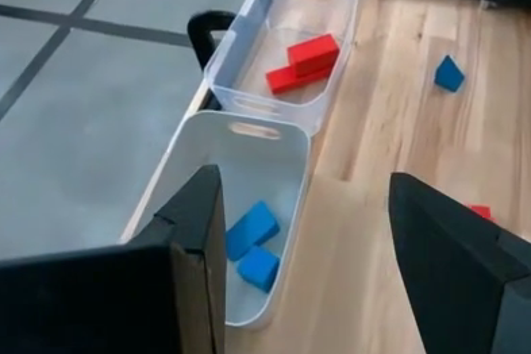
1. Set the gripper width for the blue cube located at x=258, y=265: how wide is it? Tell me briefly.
The blue cube located at x=258, y=265: about 3.5 centimeters.
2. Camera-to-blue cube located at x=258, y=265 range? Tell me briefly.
Roughly 41.8 centimeters.
